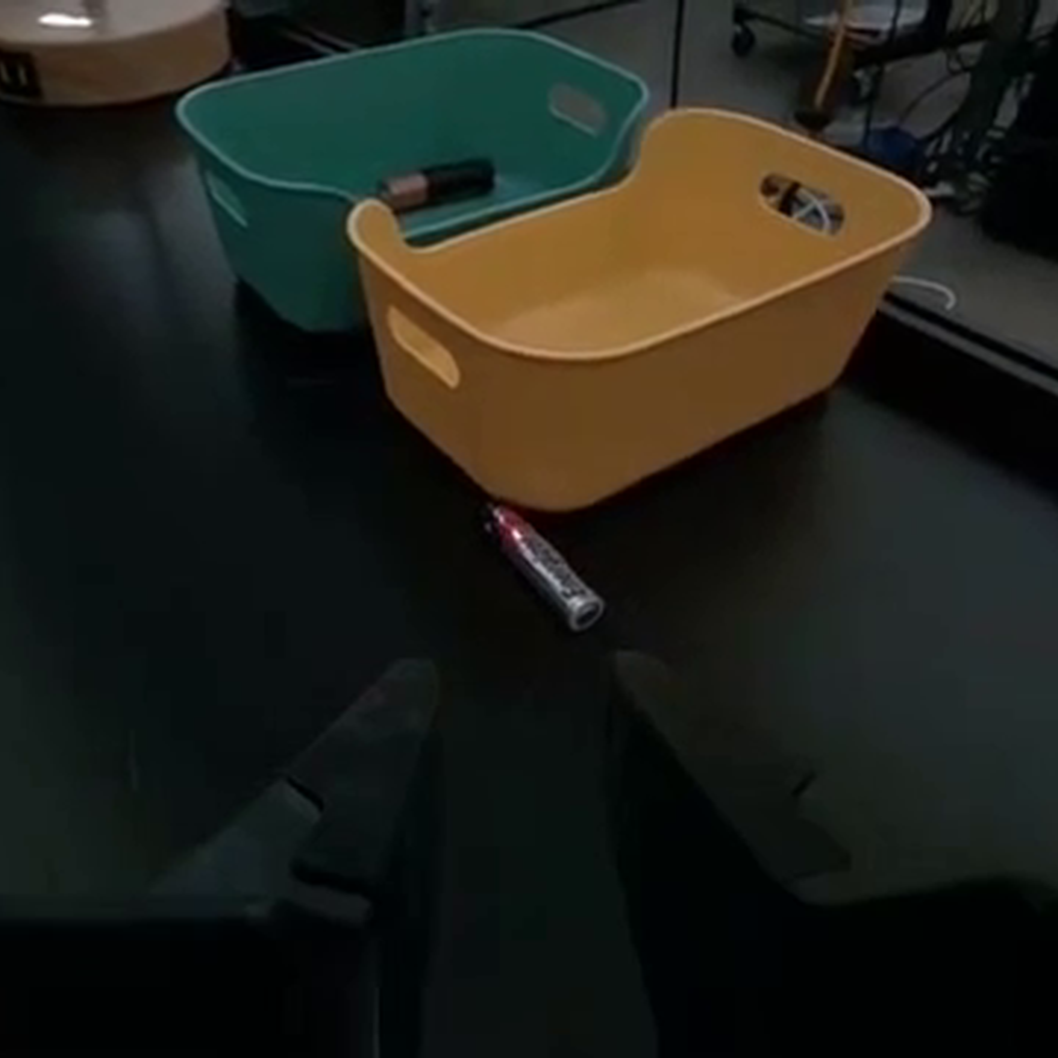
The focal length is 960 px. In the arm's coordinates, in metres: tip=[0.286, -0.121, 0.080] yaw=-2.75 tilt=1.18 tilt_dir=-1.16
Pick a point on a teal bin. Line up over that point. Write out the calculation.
Teal bin: pixel (436, 183)
Where the gripper would land: (489, 1009)
Error right in the image ~ -0.004 m
Error up in the image ~ 0.327 m
Image right, in the arm's axes = (cos(yaw), sin(yaw)) = (cos(-2.75), sin(-2.75)) = (-0.924, -0.382)
Image up, in the arm's axes = (-sin(yaw), cos(yaw)) = (0.382, -0.924)
Move = error right * image right + error up * image up = -0.004 * (-0.924, -0.382) + 0.327 * (0.382, -0.924) = (0.129, -0.301) m
Goal = tip + move = (0.286, -0.121) + (0.129, -0.301) = (0.415, -0.422) m
Distance to move = sqrt(0.129**2 + (-0.301)**2) = 0.327 m
Lined up already (within 0.02 m)? 0.327 >= 0.02, so no
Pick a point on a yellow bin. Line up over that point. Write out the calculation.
Yellow bin: pixel (645, 295)
Where the gripper would land: (489, 1009)
Error right in the image ~ 0.070 m
Error up in the image ~ 0.245 m
Image right, in the arm's axes = (cos(yaw), sin(yaw)) = (cos(-2.75), sin(-2.75)) = (-0.924, -0.382)
Image up, in the arm's axes = (-sin(yaw), cos(yaw)) = (0.382, -0.924)
Move = error right * image right + error up * image up = 0.070 * (-0.924, -0.382) + 0.245 * (0.382, -0.924) = (0.029, -0.253) m
Goal = tip + move = (0.286, -0.121) + (0.029, -0.253) = (0.315, -0.374) m
Distance to move = sqrt(0.029**2 + (-0.253)**2) = 0.255 m
Lined up already (within 0.02 m)? 0.255 >= 0.02, so no
